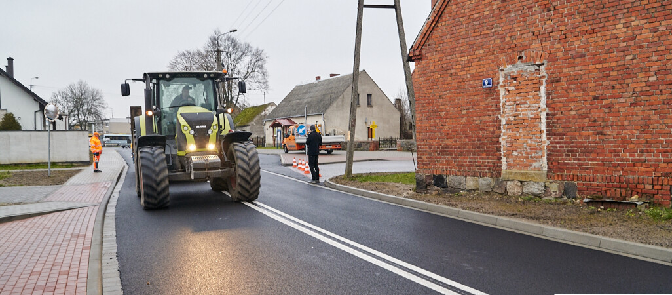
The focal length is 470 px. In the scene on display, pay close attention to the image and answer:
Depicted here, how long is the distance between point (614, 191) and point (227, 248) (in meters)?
6.61

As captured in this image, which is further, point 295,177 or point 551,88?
point 295,177

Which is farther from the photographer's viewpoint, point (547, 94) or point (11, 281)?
point (547, 94)

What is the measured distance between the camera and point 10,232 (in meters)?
7.41

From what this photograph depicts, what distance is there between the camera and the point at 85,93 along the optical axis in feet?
246

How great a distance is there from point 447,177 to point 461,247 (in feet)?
15.4

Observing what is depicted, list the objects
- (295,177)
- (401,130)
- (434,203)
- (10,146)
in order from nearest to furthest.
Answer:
(434,203)
(295,177)
(10,146)
(401,130)

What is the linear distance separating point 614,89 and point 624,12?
51.4 inches

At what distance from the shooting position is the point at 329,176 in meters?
17.0

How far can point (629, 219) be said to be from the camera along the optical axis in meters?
7.36

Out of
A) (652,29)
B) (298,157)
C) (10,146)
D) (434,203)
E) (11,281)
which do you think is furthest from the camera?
(298,157)

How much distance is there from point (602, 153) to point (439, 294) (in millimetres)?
5616

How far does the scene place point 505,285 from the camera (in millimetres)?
4629

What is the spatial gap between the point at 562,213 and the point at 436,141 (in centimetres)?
348

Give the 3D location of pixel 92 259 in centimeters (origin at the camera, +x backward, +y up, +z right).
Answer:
(-559, -132, -289)

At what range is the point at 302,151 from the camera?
3619 centimetres

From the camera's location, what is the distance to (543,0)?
29.7 feet

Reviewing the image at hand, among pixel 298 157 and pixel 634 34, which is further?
pixel 298 157

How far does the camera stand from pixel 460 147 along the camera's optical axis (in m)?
10.5

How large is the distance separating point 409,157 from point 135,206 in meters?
19.0

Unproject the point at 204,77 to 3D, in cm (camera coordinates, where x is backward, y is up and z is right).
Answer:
(-1105, 165, -307)

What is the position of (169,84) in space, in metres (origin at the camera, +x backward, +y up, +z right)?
(-10.80, 1.45, -3.81)

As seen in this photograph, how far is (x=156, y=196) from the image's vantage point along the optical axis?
30.3ft
